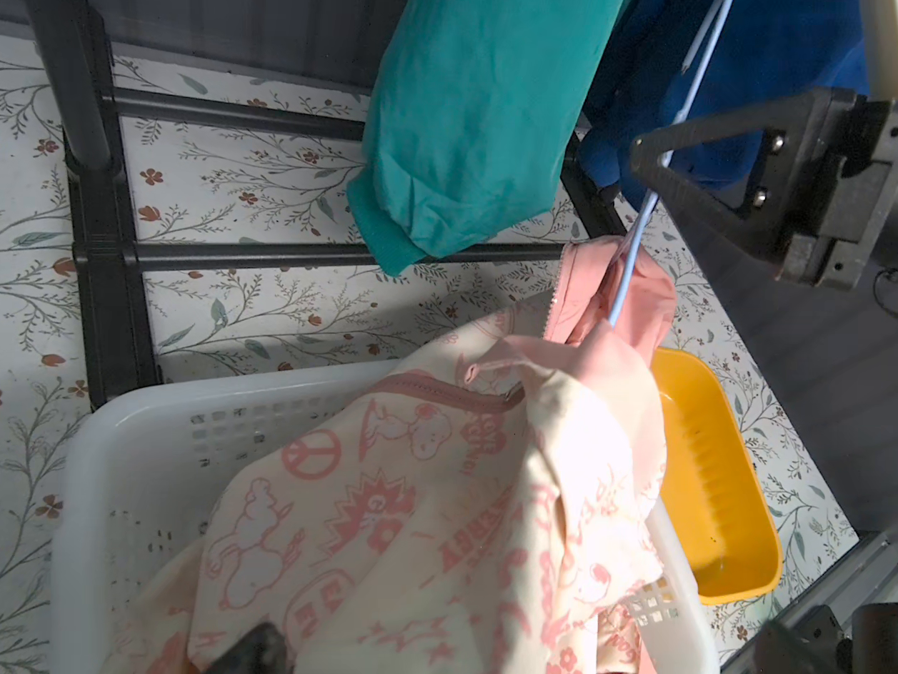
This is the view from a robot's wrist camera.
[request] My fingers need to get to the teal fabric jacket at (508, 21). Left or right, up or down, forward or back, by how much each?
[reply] Left by 3 millimeters, up by 122 millimeters and forward by 191 millimeters
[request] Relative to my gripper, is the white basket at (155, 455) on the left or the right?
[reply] Left
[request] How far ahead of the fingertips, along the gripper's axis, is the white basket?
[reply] 151 millimeters
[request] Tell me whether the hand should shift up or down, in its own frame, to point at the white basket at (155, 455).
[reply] Down
